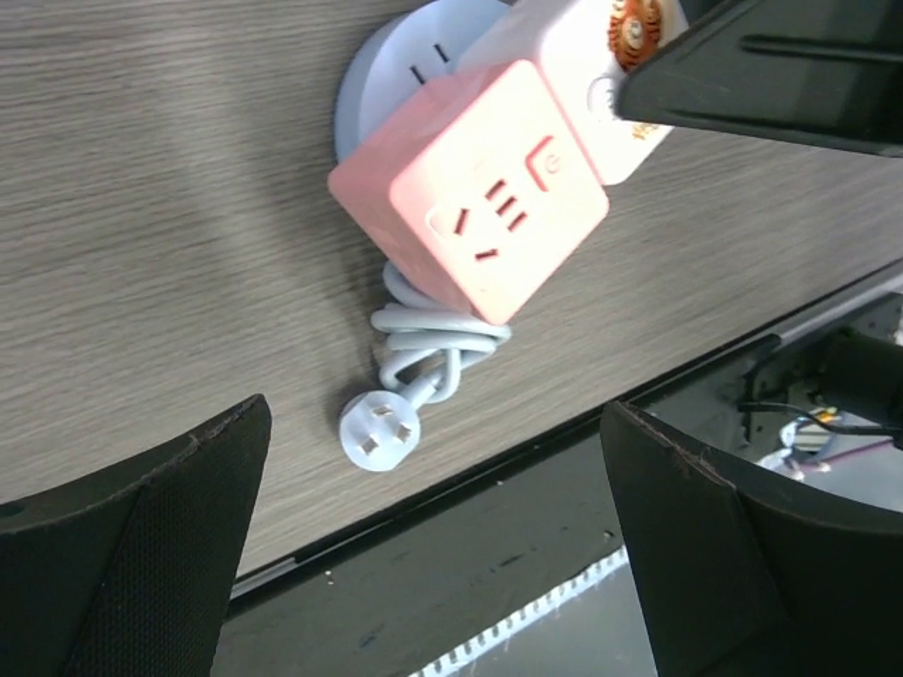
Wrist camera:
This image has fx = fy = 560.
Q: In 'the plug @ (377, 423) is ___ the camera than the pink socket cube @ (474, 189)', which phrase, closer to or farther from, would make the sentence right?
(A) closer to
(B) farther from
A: B
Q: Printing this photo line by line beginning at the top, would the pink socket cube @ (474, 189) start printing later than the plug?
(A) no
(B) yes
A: A
